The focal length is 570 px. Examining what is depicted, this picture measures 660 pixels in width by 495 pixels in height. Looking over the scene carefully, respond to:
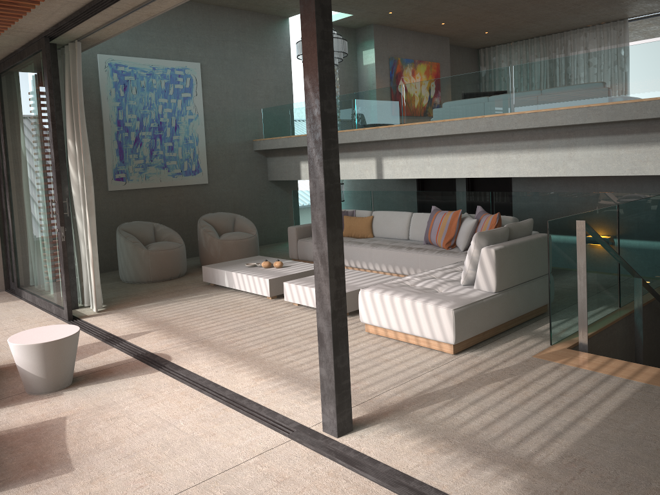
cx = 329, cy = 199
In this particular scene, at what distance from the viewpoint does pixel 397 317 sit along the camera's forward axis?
4.63 meters

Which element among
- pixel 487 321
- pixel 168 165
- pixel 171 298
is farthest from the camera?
pixel 168 165

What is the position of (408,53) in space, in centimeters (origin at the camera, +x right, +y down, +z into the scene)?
(173, -323, 1262)

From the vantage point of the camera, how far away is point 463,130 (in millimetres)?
7143

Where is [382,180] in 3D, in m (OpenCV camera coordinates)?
(1.00, -0.37, 10.84)

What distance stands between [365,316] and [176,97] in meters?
5.93

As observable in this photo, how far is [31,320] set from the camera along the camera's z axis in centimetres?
609

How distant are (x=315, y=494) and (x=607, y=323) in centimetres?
334

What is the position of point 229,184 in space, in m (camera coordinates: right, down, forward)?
(-1.78, -0.28, 10.14)

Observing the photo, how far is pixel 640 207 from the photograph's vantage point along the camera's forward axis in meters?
5.67

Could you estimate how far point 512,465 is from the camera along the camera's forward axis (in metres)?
2.78

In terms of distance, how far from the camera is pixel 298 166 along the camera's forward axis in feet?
32.9

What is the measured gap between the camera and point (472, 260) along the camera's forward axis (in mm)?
4814

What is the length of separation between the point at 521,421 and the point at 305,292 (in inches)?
116

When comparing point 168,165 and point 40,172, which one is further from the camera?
point 168,165

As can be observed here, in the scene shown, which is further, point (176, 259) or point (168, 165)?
point (168, 165)

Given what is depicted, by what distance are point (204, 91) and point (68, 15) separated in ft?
15.2

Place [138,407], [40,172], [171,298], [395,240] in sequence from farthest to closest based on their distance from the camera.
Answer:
1. [395,240]
2. [171,298]
3. [40,172]
4. [138,407]

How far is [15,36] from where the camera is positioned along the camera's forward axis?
5816 millimetres

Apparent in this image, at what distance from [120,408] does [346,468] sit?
1683 mm

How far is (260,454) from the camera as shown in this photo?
9.98ft

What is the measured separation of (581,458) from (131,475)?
7.38ft

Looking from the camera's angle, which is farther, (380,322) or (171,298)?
(171,298)
